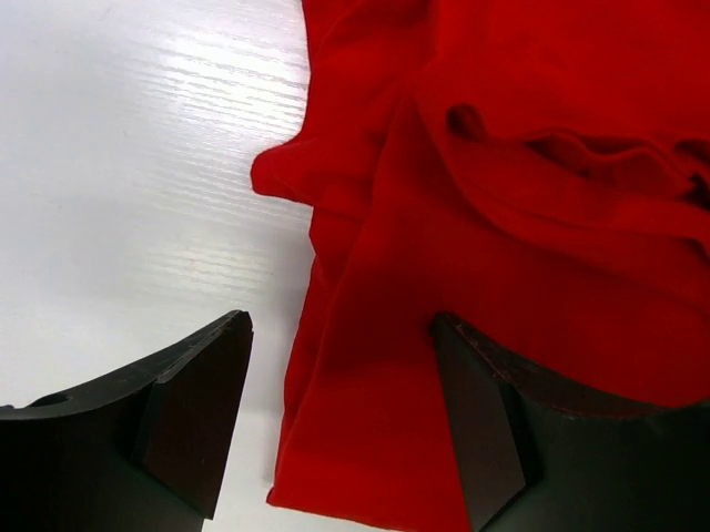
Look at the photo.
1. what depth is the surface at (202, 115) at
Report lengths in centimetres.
15.8
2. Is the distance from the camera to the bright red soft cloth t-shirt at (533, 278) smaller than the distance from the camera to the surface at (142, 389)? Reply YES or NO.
NO
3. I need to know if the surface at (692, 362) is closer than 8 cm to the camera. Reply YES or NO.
NO
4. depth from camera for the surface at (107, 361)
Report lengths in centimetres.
19.0
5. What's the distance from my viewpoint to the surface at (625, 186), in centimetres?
13.6
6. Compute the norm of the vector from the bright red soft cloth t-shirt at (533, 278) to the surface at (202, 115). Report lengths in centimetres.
13.0
